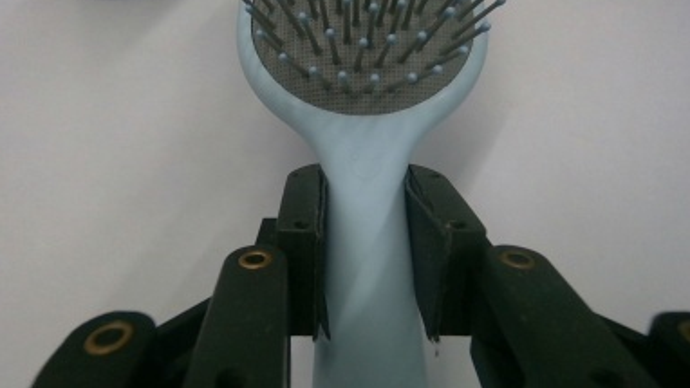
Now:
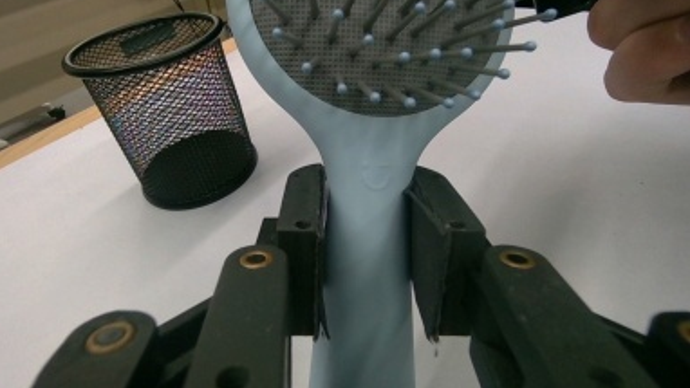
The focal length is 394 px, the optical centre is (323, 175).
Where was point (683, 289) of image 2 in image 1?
[639, 23]
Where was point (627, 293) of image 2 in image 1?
[589, 32]
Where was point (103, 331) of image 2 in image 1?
on the gripper
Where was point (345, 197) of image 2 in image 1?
moved
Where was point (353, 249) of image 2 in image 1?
moved
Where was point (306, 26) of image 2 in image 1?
moved
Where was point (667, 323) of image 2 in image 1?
on the gripper
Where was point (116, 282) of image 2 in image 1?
[67, 71]
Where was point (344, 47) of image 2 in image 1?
moved
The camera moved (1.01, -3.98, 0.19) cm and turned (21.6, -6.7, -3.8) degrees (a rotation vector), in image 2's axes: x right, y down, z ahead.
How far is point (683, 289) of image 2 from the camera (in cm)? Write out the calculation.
In image 1: (639, 23)
Lens distortion: small
Without the rotation = (639, 23) rotated by (-21.6, 6.7, 3.8) degrees = (704, 194)
Disparity in y = 194 - 289 = -95 px
Pixels from centre = 194 - 175 = 19 px
Depth = (focal length × move down - pixels from centre × move ahead) / disparity = (394 × (-3.98) - 19 × 0.19) / (-95) = (-1568.12 - 3.61) / (-95) = -1571.73 / (-95) = 16.5 cm
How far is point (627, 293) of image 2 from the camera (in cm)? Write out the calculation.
In image 1: (589, 32)
Lens distortion: small
Without the rotation = (589, 32) rotated by (-21.6, 6.7, 3.8) degrees = (649, 201)
Disparity in y = 201 - 293 = -92 px
Pixels from centre = 201 - 175 = 26 px
Depth = (focal length × move down - pixels from centre × move ahead) / disparity = (394 × (-3.98) - 26 × 0.19) / (-92) = (-1568.12 - 4.94) / (-92) = -1573.06 / (-92) = 17.1 cm
